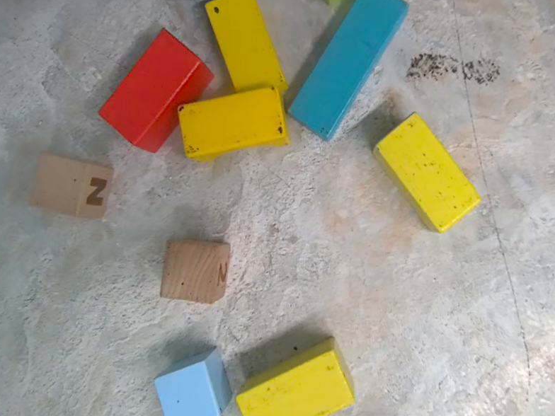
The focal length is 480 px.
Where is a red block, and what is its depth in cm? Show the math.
Position in the image: (169, 76)
Opposite edges: (124, 136), (190, 52)
Apparent size = √((190 - 124)² + (136 - 52)²) = 107 px
Physical size ≈ 5.7 cm
Depth = focal length × physical size / apparent size = 480 × 5.7 / 107 = 25.6 cm
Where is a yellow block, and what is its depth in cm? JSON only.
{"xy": [301, 391], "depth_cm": 25.4}
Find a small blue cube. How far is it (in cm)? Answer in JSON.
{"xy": [193, 388], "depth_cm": 25.5}
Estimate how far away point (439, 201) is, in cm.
25.8
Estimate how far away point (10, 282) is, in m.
0.290
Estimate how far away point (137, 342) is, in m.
0.286
